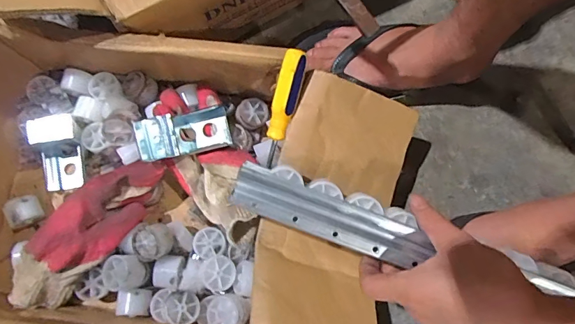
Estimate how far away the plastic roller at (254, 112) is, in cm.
47.6
